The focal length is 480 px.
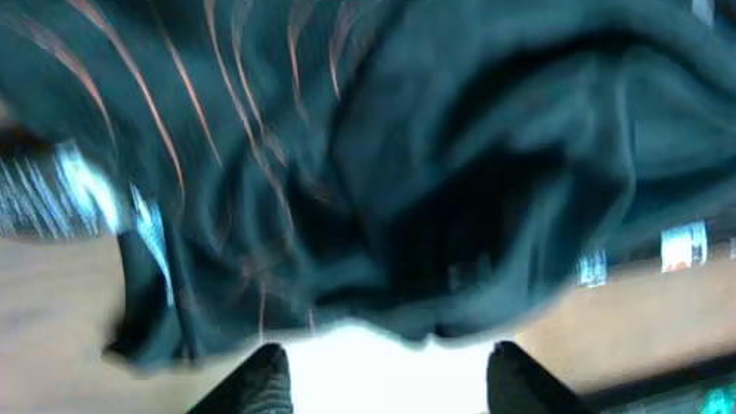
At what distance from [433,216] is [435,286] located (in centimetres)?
2.5

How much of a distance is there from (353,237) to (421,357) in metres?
0.117

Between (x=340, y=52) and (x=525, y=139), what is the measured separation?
6.3 cm

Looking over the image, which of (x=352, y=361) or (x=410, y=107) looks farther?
(x=352, y=361)

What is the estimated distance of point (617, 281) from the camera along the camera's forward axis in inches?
9.78

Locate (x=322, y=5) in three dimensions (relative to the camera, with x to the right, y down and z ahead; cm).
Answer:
(-1.1, -5.1, 12.0)

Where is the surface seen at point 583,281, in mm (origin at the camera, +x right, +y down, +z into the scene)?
(110, 38, 241)

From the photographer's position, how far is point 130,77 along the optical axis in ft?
0.385

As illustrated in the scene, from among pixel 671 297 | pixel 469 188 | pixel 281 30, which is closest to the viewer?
pixel 281 30

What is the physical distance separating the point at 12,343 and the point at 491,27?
209 millimetres

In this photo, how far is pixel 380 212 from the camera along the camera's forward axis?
16.0cm

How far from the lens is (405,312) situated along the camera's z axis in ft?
0.564

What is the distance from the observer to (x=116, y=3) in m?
0.110

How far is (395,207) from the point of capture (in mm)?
159

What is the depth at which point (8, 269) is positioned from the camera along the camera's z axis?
0.169 meters

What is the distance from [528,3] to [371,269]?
0.100 meters

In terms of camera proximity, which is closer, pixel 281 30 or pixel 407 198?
pixel 281 30

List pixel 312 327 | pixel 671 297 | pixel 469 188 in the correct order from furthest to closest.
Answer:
pixel 671 297 → pixel 312 327 → pixel 469 188

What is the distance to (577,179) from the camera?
156 millimetres

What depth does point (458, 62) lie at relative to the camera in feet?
0.428

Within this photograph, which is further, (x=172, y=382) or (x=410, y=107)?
(x=172, y=382)

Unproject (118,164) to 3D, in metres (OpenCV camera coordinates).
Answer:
(-0.067, -0.011, 0.132)

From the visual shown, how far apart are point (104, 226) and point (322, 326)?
0.100 metres
